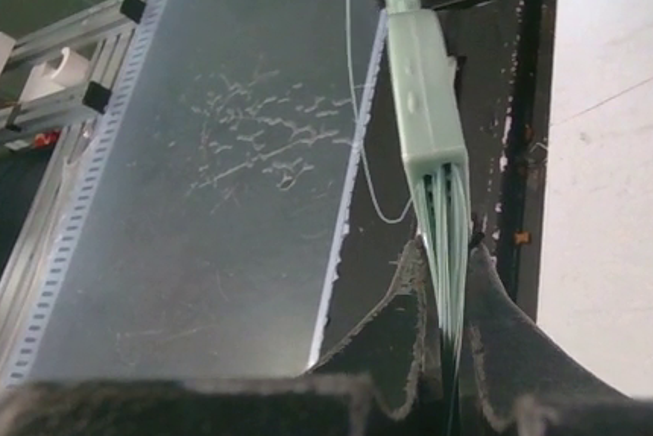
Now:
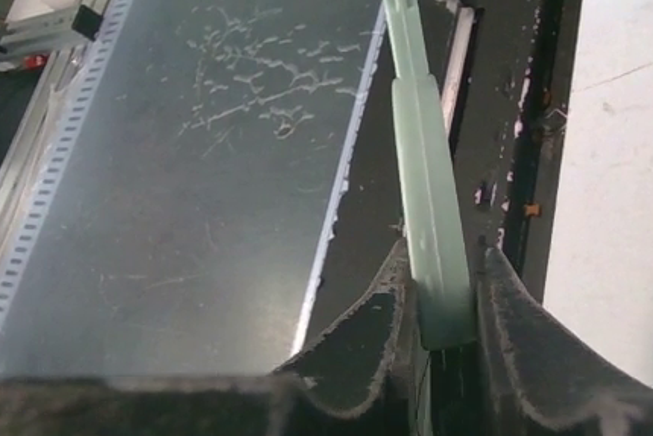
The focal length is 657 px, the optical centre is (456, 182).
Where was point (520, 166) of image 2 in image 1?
[507, 197]
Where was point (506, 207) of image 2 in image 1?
[497, 236]
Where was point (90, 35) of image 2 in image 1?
[99, 109]
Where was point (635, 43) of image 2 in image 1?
[605, 76]
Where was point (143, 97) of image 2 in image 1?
[152, 163]
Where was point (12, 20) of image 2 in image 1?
[25, 100]
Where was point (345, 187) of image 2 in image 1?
[346, 230]
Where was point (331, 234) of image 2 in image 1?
[335, 275]
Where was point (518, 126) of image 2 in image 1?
[503, 161]
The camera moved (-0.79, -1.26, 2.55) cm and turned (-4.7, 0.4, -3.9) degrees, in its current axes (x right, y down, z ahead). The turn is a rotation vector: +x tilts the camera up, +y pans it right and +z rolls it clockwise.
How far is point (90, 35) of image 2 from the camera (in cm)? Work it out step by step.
In image 1: (99, 109)
Lens distortion: small
Corrected for the turn = (99, 109) rotated by (4.7, -0.4, 3.9) degrees = (96, 29)
Disparity in x = 96 - 90 = 6 px, too small to triangulate
Depth by eye: about 68.1 cm
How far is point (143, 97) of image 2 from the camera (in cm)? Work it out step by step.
In image 1: (152, 163)
Lens distortion: small
Corrected for the turn = (152, 163) rotated by (4.7, -0.4, 3.9) degrees = (148, 88)
Disparity in y = 88 - 97 = -9 px, too small to triangulate
Depth by eye: about 59.0 cm
